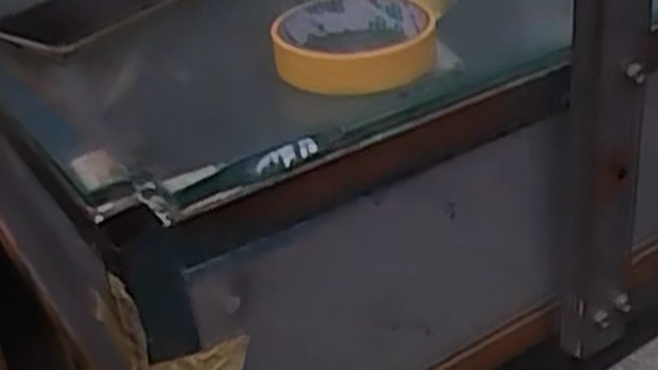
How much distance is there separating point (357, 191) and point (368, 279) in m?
0.05

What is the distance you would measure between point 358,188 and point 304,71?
6.7 centimetres

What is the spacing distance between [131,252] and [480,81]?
0.618 feet

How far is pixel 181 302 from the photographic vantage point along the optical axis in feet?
1.37

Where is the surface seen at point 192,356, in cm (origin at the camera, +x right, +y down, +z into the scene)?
(-6.1, 7.7, 42.9)

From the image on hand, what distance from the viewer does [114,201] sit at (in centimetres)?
40.4

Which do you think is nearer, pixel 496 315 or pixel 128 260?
pixel 128 260

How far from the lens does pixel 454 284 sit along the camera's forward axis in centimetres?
51.4

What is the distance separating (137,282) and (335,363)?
4.94 inches

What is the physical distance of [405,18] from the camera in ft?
1.68

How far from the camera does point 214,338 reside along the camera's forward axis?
1.424 ft

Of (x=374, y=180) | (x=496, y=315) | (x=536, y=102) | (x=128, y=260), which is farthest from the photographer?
(x=496, y=315)

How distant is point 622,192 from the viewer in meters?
0.53

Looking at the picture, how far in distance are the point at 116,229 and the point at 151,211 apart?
1.6 cm

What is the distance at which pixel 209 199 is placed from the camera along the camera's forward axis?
0.40 metres

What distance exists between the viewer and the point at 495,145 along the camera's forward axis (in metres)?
0.49

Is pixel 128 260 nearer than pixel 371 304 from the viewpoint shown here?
Yes

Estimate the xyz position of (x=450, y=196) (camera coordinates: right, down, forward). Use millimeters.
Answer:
(63, 6, 483)

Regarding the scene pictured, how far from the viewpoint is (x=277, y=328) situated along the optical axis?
0.45m

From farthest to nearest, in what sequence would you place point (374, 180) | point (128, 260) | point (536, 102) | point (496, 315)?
point (496, 315), point (536, 102), point (374, 180), point (128, 260)

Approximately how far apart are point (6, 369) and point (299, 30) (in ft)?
1.99

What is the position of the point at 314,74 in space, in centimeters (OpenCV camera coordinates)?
(-0.7, -5.5, 46.4)
